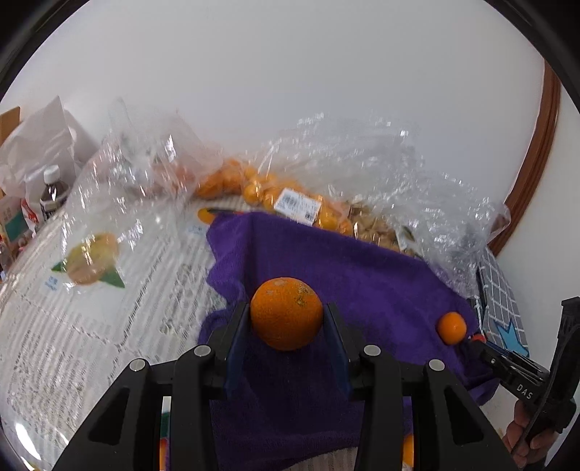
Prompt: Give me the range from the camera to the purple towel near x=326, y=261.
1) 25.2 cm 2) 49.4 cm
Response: 1) 25.2 cm

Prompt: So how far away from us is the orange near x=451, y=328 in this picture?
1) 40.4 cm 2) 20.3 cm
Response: 2) 20.3 cm

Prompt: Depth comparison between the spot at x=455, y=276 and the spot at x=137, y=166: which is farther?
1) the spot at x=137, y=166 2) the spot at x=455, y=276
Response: 2) the spot at x=455, y=276

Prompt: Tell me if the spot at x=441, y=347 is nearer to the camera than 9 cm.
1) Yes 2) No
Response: 2) No

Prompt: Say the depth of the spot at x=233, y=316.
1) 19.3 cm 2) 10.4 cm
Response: 2) 10.4 cm

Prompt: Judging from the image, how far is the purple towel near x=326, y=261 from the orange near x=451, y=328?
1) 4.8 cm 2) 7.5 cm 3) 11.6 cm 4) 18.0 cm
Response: 4) 18.0 cm

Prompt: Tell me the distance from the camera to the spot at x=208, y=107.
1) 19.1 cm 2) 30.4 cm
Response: 2) 30.4 cm

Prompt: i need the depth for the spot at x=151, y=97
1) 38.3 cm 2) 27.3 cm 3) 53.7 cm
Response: 2) 27.3 cm

